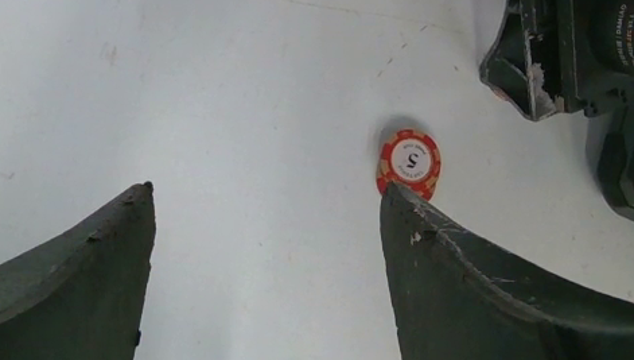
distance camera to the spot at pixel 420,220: 116mm.
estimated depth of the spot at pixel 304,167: 368mm.
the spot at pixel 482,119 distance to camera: 398mm.
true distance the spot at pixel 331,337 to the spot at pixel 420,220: 264mm.
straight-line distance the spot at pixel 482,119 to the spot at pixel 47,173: 281mm.
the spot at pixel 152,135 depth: 348mm.
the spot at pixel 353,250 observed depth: 372mm.
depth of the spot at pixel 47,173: 332mm.
